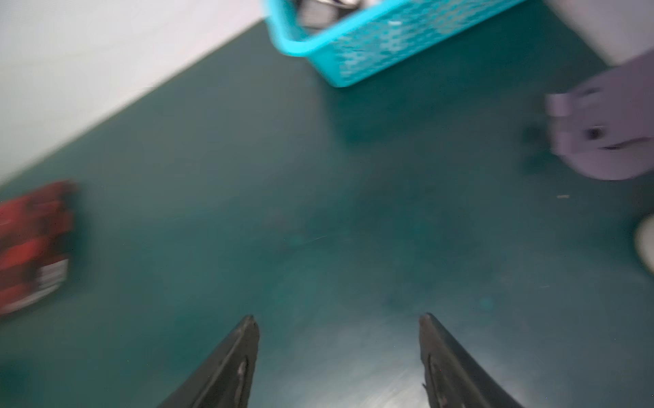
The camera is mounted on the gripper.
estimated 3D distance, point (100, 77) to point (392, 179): 23.1 inches
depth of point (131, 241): 14.8 inches
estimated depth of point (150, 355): 12.4 inches
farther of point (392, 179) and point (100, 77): point (100, 77)
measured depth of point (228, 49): 16.5 inches
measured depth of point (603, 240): 8.0 inches
